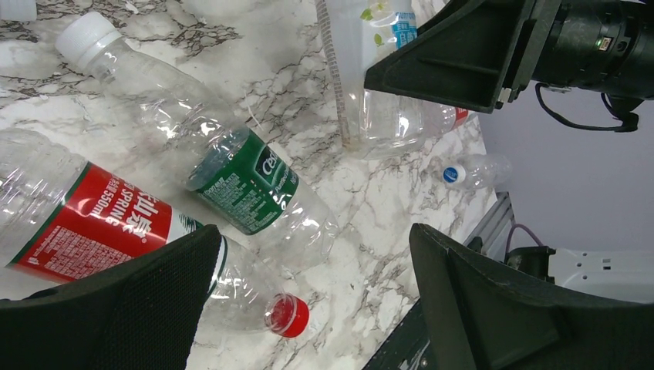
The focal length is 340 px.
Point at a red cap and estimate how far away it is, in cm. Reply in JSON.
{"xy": [289, 315], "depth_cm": 26.2}
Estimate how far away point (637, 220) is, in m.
0.65
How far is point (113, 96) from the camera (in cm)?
22.3
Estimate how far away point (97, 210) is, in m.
0.16
